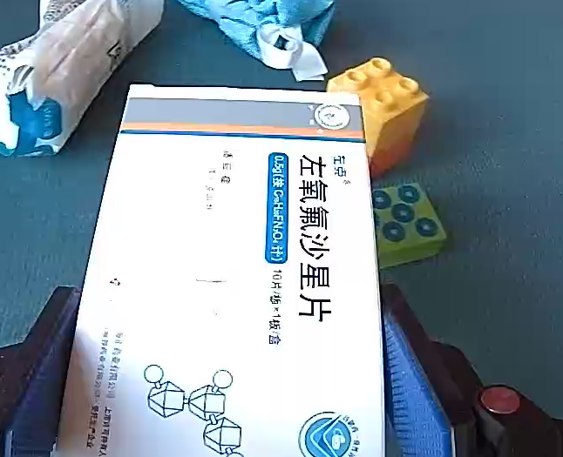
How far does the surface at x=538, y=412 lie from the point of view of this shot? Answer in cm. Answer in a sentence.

The surface at x=538, y=412 appears at a camera distance of 7.9 centimetres.

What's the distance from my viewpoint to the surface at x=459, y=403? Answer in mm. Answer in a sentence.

The distance between the lens and the surface at x=459, y=403 is 83 millimetres.

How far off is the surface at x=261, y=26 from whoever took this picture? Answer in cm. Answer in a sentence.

In this image, the depth of the surface at x=261, y=26 is roughly 24.7 centimetres.

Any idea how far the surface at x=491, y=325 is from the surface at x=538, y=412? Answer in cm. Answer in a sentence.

The real-world distance between the surface at x=491, y=325 and the surface at x=538, y=412 is approximately 12.8 centimetres.

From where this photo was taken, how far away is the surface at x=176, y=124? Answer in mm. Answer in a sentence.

The surface at x=176, y=124 is at a depth of 127 millimetres.

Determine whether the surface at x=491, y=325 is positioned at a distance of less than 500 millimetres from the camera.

Yes

